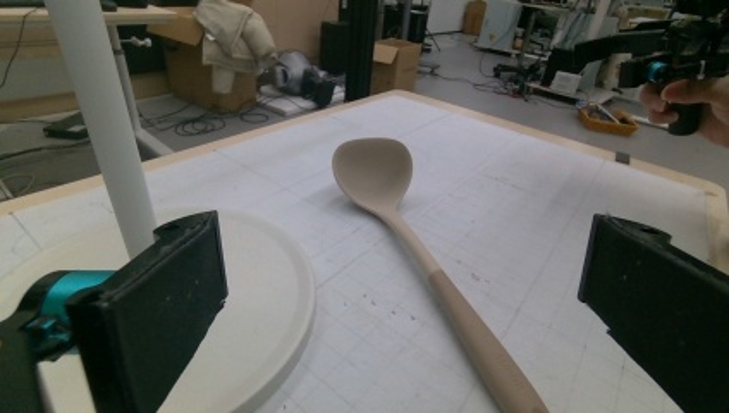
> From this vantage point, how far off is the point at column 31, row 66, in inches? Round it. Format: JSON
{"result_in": 65}
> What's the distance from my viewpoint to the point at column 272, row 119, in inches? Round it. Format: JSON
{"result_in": 89}
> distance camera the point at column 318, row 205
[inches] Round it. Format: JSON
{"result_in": 15}
